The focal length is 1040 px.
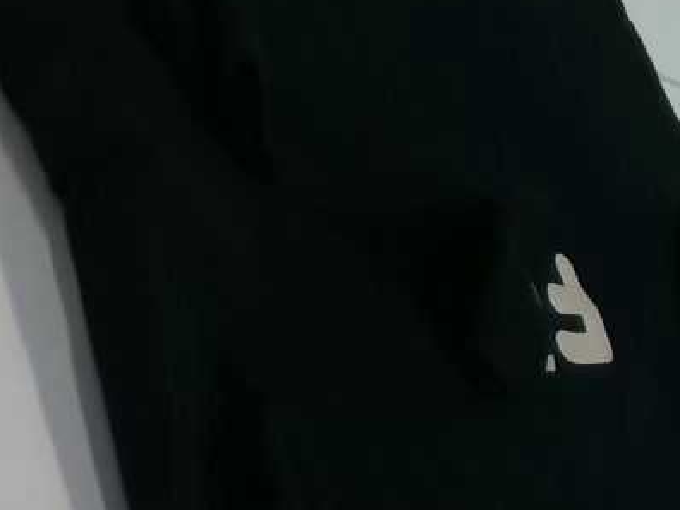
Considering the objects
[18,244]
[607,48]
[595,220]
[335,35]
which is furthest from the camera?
[607,48]

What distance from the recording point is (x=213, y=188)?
27.9 cm

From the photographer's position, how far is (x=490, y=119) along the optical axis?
17.30 inches

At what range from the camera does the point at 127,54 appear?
0.943 feet

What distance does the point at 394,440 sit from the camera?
0.295 metres

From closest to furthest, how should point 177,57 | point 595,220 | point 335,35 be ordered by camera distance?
point 177,57
point 335,35
point 595,220

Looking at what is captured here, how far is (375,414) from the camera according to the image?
0.294m

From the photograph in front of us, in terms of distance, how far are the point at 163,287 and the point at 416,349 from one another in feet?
0.323

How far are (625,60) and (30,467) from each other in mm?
455

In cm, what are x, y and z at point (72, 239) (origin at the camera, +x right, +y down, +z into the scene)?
(-6.4, -0.4, 25.1)

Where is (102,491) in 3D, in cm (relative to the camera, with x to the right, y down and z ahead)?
(-5.2, 5.1, 22.8)

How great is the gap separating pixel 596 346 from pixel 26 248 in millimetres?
238

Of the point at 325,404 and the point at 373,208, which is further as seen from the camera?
the point at 373,208

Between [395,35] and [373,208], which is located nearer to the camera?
[373,208]

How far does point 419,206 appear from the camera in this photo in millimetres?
336

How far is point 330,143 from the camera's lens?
337 millimetres

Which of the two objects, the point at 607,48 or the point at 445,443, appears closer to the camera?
the point at 445,443

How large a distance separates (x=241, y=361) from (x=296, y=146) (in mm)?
81

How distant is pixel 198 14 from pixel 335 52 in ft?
0.254

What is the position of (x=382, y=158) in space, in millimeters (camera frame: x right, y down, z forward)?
(14, -33, 354)

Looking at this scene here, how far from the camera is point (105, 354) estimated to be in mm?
243

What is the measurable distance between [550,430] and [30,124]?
197 mm

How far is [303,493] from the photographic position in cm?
26.0
